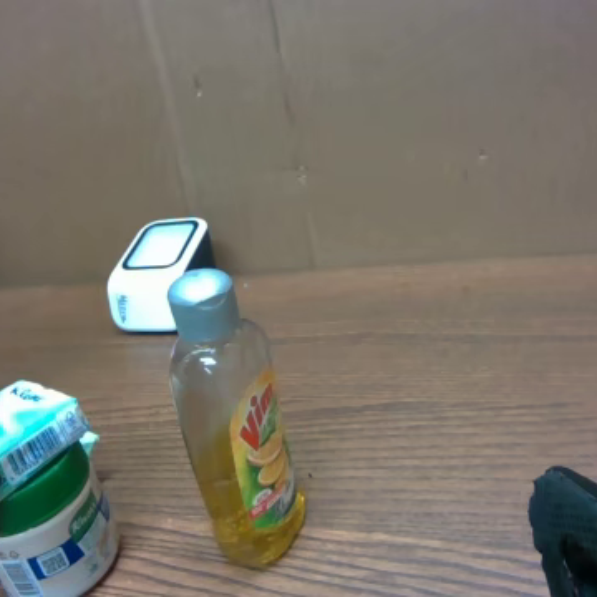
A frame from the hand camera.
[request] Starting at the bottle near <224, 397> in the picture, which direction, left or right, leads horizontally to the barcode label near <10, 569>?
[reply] left
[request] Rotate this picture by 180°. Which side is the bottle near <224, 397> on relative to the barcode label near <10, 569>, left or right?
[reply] left
